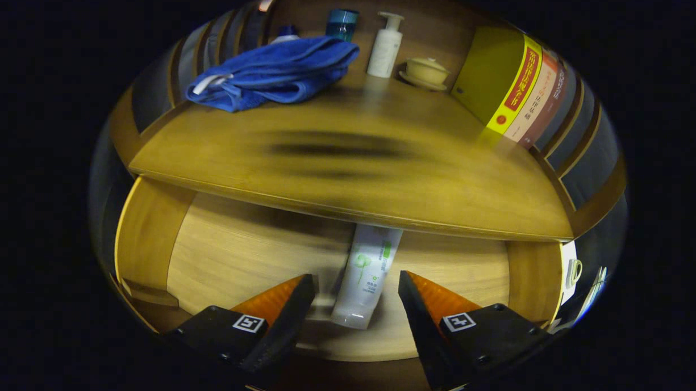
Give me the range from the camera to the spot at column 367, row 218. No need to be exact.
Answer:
9cm
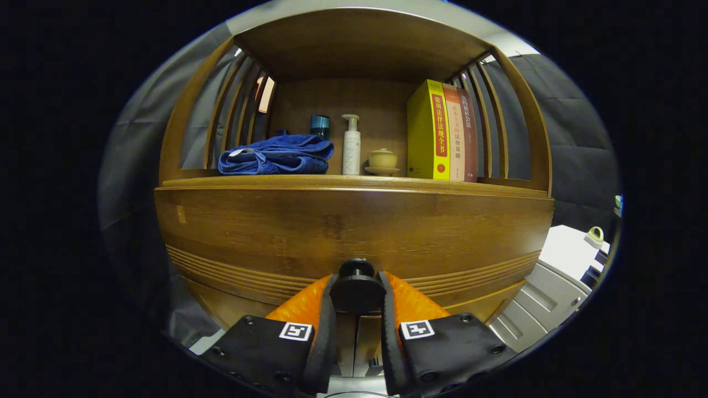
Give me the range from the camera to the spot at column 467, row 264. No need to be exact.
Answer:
14cm
